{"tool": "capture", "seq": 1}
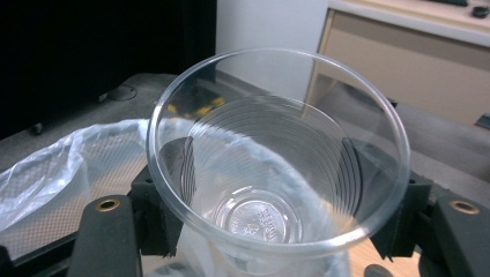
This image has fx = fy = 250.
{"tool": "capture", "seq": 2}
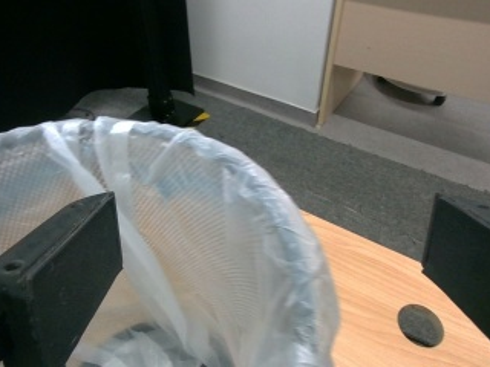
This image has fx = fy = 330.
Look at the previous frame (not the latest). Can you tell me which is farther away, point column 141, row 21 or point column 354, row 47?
Point column 141, row 21
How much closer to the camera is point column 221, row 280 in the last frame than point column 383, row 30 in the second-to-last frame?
0.91m
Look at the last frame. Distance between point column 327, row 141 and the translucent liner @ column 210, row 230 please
1.43m
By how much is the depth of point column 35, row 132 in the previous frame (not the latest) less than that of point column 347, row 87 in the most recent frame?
0.33m
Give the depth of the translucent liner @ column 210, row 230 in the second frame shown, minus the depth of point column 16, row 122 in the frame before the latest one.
-1.08m
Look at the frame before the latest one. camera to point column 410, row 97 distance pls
1.24m
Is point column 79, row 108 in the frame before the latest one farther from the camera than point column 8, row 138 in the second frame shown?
Yes
